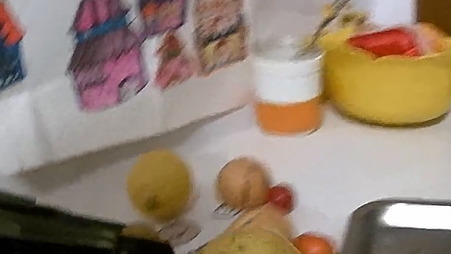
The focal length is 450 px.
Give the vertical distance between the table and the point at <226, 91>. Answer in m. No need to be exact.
0.05
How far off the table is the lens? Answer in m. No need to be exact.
0.20
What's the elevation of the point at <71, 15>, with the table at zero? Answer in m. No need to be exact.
0.17
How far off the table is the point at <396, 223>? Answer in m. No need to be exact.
0.00
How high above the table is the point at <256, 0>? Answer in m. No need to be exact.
0.15
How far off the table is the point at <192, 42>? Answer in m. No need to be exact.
0.12
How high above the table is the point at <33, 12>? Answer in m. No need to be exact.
0.18
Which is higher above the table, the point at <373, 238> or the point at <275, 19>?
point at <275, 19>
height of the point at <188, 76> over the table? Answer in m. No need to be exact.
0.09
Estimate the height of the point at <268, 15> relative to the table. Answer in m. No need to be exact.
0.13
